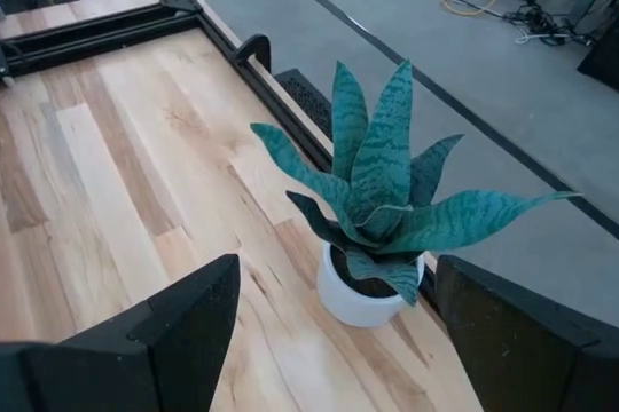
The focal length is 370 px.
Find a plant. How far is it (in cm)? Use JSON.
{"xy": [381, 187], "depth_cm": 30.5}
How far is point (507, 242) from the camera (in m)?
1.42
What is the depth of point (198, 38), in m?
0.64
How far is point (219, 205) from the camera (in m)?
0.46
